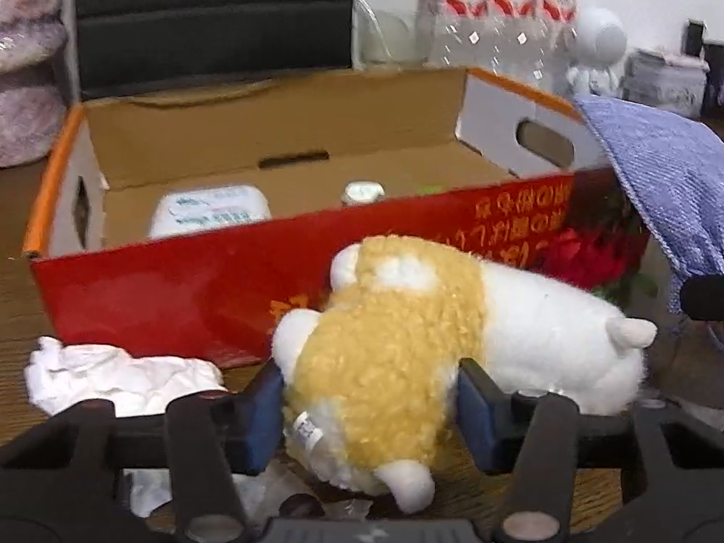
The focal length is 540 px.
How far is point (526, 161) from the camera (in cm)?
39.7
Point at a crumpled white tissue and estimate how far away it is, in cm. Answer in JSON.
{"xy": [116, 383], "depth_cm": 16.8}
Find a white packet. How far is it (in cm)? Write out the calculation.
Pixel: (210, 212)
Endpoints: (151, 217), (266, 199)
Size in the image = sqrt((266 - 151)**2 + (217 - 199)**2) = 116 px
Actual size ~ 6.0 cm
Depth = focal length * actual size / size in the image = 540 * 6.0 / 116 = 27.9 cm
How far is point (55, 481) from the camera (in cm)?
6.2
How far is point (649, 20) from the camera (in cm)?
68.2
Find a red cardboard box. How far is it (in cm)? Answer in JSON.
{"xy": [203, 288], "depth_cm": 18.9}
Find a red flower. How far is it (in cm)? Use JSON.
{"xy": [594, 252], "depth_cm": 25.4}
